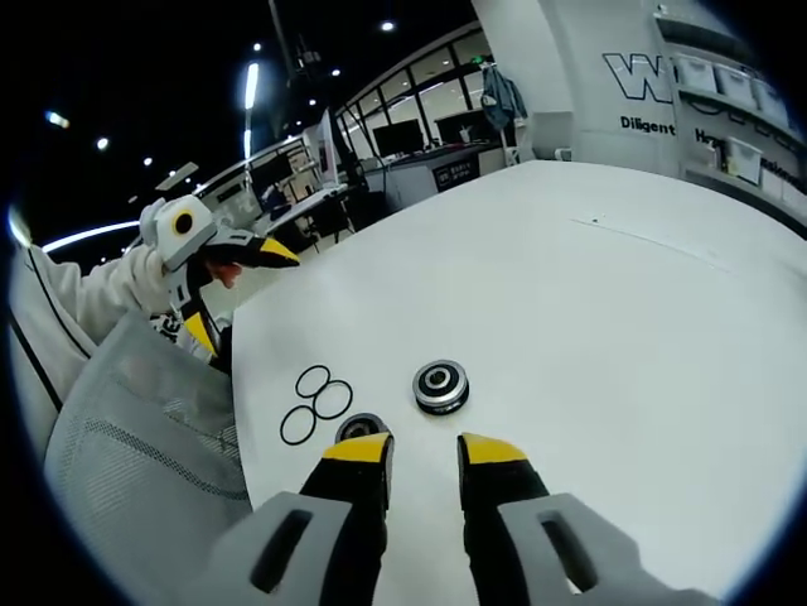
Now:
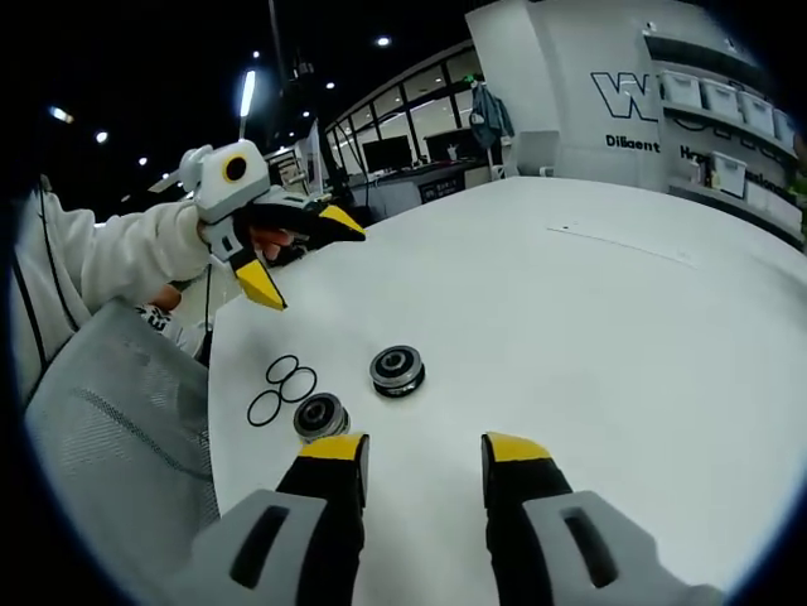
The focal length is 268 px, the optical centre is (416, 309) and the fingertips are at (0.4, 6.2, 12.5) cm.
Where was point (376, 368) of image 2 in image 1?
[419, 385]
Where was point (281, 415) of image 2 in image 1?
[318, 434]
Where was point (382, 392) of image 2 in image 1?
[426, 410]
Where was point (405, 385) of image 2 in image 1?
[450, 404]
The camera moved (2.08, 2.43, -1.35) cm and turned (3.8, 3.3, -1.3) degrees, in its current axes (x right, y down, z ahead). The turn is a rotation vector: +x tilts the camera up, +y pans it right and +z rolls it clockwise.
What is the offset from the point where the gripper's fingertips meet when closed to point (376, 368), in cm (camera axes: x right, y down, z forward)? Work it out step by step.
In image 1: (419, 385)
Lens distortion: small
With the camera's turn undone = (419, 385) rotated by (-3.8, -3.3, 1.3) degrees = (401, 405)
Parallax in y = 405 − 368 = 37 px
Pixels from centre = 405 − 309 = 96 px
Depth = (focal length × move down − pixels from centre × move ahead) ÷ parallax = (268 × 2.43 − 96 × (-1.35)) ÷ 37 = (651.24 − (-129.6)) ÷ 37 = 780.84 ÷ 37 = 21.1 cm
Right of the camera = (x − centre x) × depth ÷ focal length = (376 − 416) × 21.1 ÷ 268 = -3.1 cm
Down from the camera = (y − centre y) × depth ÷ focal length = (368 − 309) × 21.1 ÷ 268 = 4.6 cm
From the fingertips = (right, down, depth) − fingertips = (-3.1, 4.6, 21.1) − (0.4, 6.2, 12.5) = (-3.5, -1.6, 8.6) cm
Would closing now pinch that exact spot? no
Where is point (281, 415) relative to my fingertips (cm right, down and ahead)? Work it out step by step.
In image 1: (318, 434)
Lens distortion: large, but it has little effect on this depth
With the camera's turn undone = (318, 434) rotated by (-3.8, -3.3, 1.3) degrees = (293, 457)
Parallax in y = 457 − 415 = 42 px
Pixels from centre = 457 − 309 = 148 px
Depth = (focal length × move down − pixels from centre × move ahead) ÷ parallax = (268 × 2.43 − 148 × (-1.35)) ÷ 42 = (651.24 − (-199.8)) ÷ 42 = 851.04 ÷ 42 = 20.3 cm
Right of the camera ≈ -11.9 cm
Down from the camera ≈ 9.4 cm
From the fingertips = (right, down, depth) − fingertips = (-11.9, 9.4, 20.3) − (0.4, 6.2, 12.5) = (-12.3, 3.2, 7.8) cm
Would closing now pinch that exact spot? no
